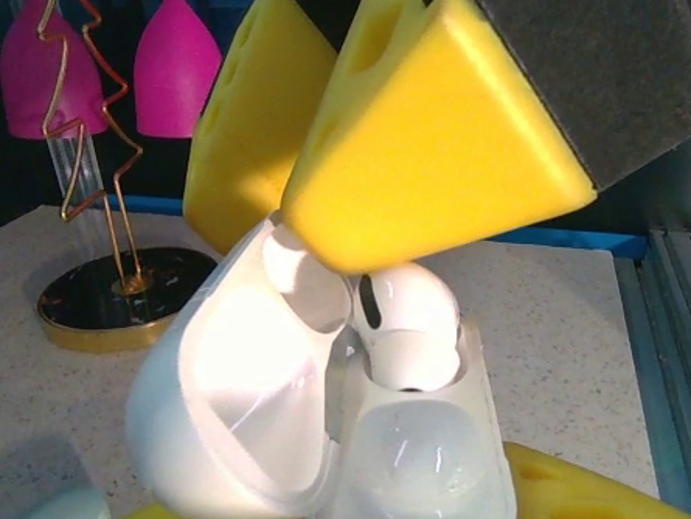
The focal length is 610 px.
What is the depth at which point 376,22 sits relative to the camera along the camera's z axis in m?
0.083

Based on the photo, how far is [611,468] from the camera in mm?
357

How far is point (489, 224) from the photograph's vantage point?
3.14 inches

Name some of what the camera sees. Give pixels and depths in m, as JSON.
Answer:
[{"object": "earbud", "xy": [407, 316], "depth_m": 0.082}, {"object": "charging case", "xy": [412, 498], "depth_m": 0.057}]

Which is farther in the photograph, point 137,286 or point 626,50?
point 137,286

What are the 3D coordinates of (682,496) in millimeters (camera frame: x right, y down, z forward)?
(203, 143, 345)

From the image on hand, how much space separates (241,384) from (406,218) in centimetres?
3.3

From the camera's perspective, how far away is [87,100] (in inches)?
21.73

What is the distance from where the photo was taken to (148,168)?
832mm

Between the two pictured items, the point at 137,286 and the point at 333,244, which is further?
the point at 137,286

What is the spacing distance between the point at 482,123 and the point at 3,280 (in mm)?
662

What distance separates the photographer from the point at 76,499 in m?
0.340

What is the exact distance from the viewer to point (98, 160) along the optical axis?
84.2 centimetres

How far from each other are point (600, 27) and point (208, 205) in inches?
3.43

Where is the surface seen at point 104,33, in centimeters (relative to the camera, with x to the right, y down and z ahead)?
(-28.9, -27.3, 75.4)

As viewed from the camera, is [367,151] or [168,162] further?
[168,162]

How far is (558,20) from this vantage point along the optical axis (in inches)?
2.81

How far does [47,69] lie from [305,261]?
527 mm
